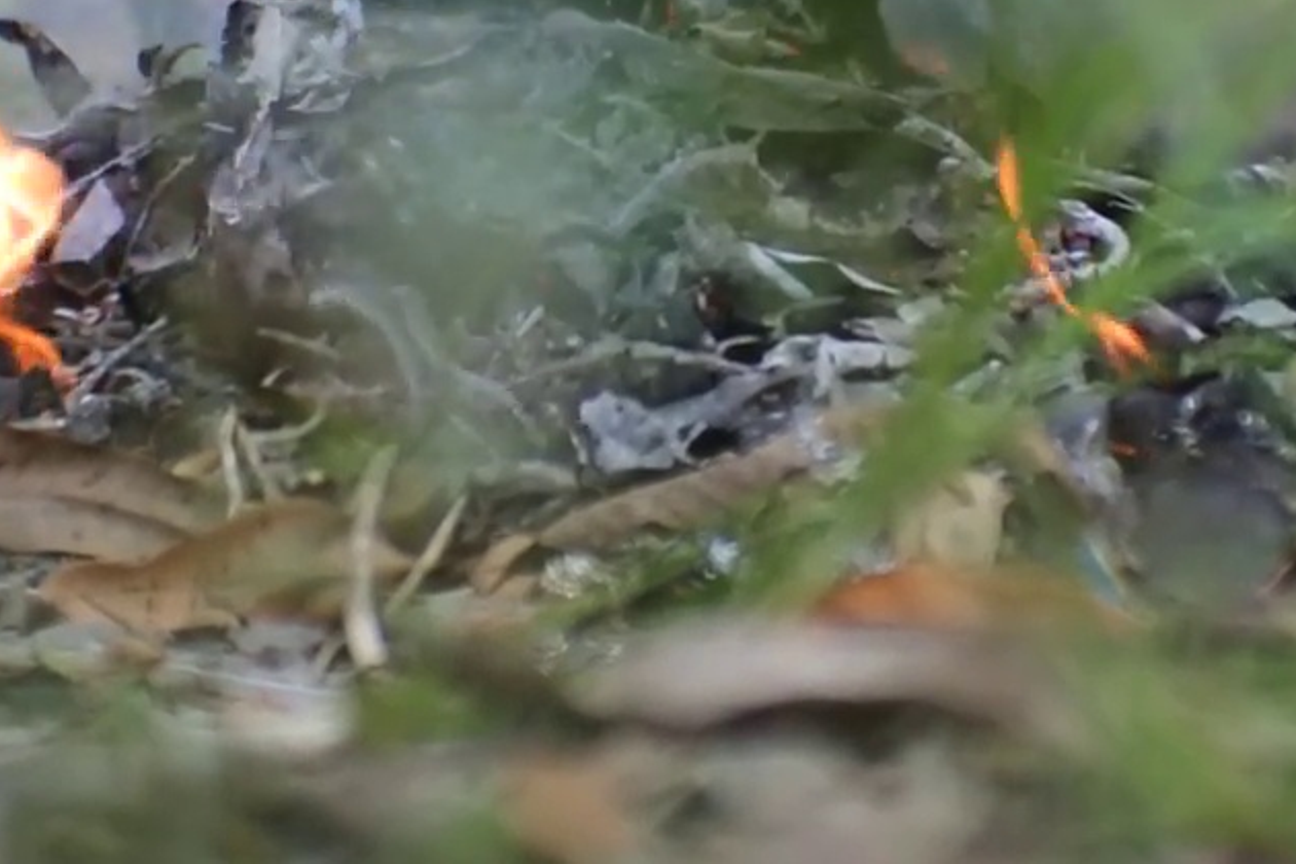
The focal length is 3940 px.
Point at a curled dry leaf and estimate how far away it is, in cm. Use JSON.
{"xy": [823, 677], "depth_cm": 75.7}
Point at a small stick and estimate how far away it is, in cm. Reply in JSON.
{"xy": [361, 566], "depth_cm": 103.3}
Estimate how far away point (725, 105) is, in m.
1.243
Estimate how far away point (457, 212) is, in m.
1.216
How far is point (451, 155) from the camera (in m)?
1.225
